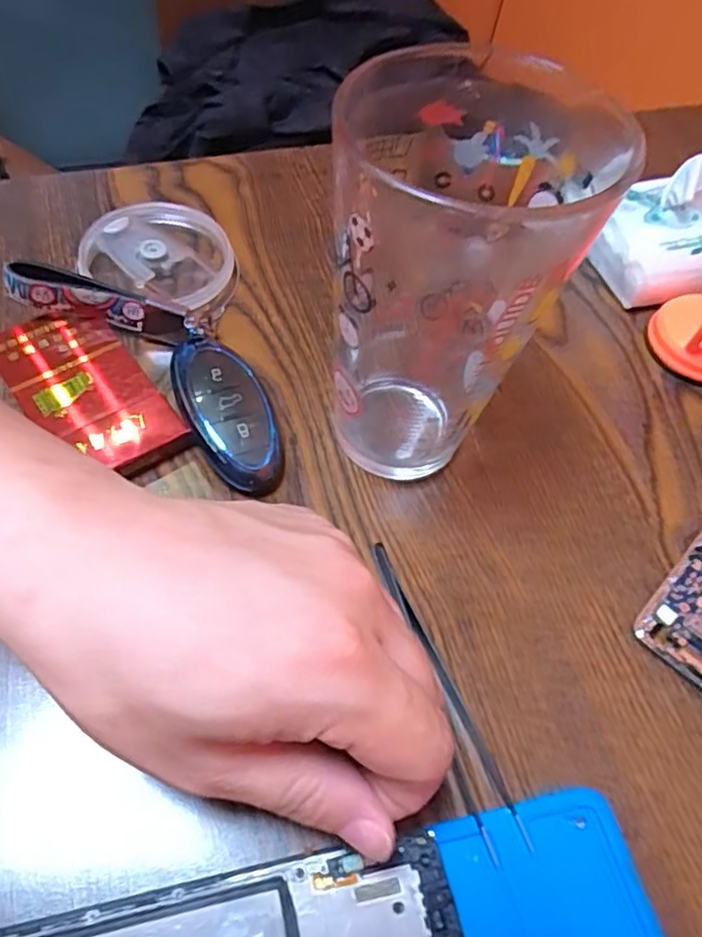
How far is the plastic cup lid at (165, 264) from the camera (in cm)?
34.6
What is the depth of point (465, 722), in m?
0.233
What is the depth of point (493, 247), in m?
0.206
